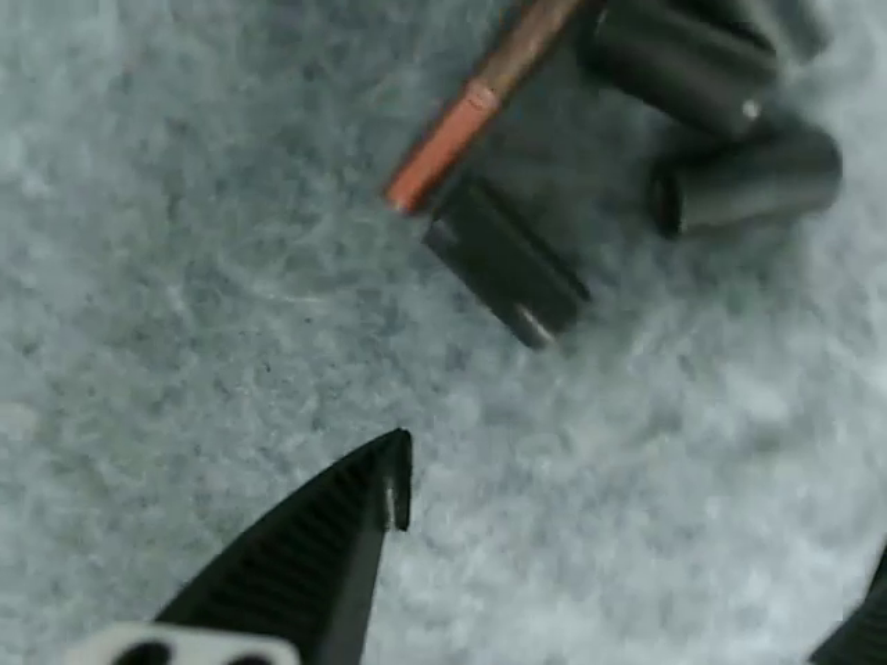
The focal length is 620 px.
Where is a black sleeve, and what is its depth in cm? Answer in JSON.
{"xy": [506, 263], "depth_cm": 12.5}
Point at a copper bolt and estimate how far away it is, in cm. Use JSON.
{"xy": [478, 97], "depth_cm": 12.4}
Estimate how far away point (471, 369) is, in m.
0.14
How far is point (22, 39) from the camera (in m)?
0.13
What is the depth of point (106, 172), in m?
0.13
